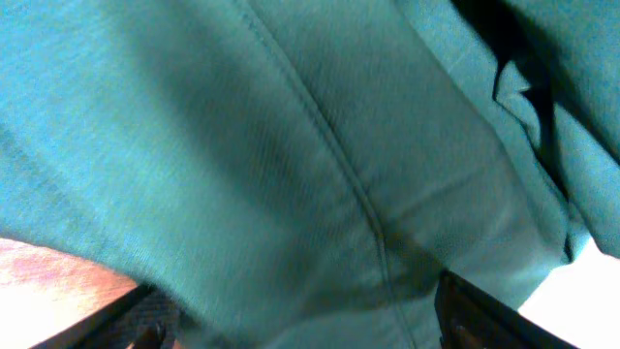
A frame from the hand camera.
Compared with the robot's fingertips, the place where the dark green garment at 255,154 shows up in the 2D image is higher.
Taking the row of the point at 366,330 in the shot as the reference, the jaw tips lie above it.
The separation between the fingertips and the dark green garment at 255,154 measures 0.04 m.
